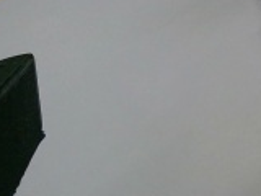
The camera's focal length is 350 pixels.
quick q: pixel [124, 156] farther from cam than pixel [106, 98]? (yes/no) No
Distance of pixel [105, 98] from the lens? Report lengths in mm. 260
Say the depth of pixel [43, 107]. Report lengths in mm. 266
Depth estimate for pixel [152, 123], please. Report lengths in mm. 232
please estimate depth for pixel [237, 92]
Report lengths in mm. 240
